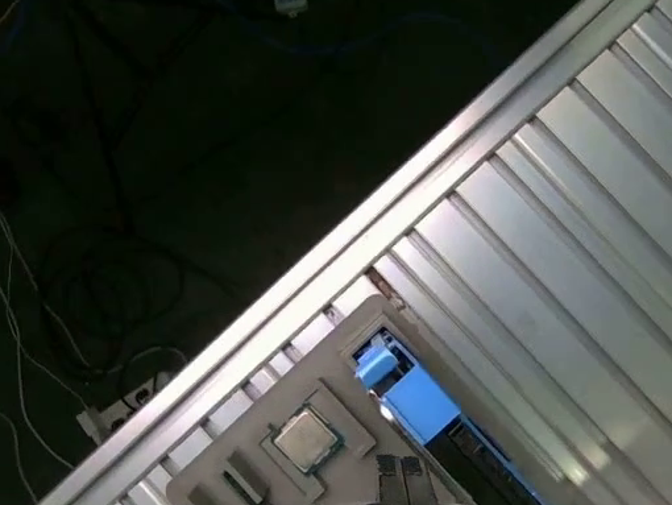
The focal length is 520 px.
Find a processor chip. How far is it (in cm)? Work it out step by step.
Location: (305, 441)
Opposite edges: (288, 422), (324, 458)
Size in pixels = sqrt((324 - 288)**2 + (458 - 422)**2) = 51 px
Real size ~ 3.5 cm
Distance = focal length * real size / size in pixels = 520 * 3.5 / 51 = 35.7 cm
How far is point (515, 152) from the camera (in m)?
0.371
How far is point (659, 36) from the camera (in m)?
0.372
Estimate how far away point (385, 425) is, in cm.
35.8
